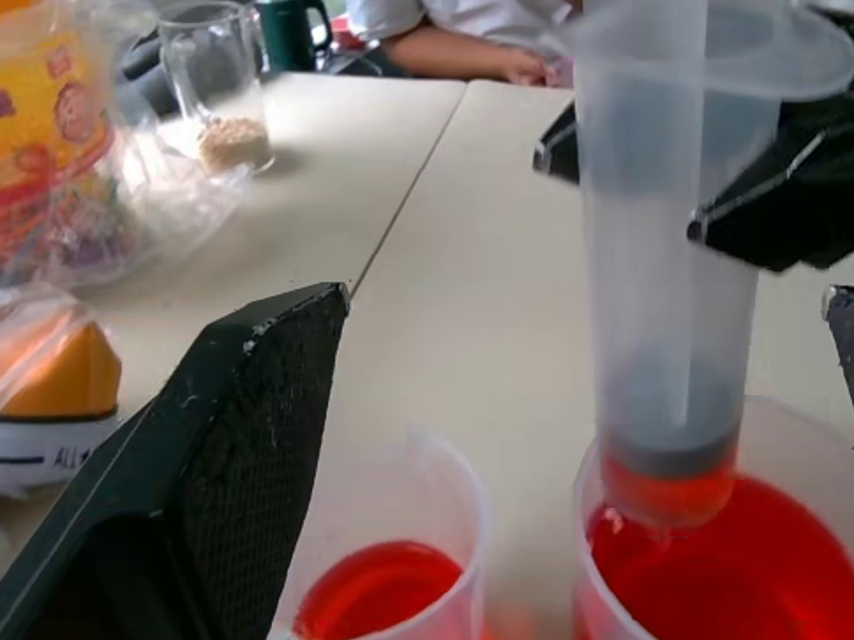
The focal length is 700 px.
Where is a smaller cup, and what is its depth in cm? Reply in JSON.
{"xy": [210, 41], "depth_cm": 53.3}
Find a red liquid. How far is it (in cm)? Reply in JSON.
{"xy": [390, 580], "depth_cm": 24.3}
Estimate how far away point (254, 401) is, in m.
0.070
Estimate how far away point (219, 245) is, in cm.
48.3
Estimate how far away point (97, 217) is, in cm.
43.3
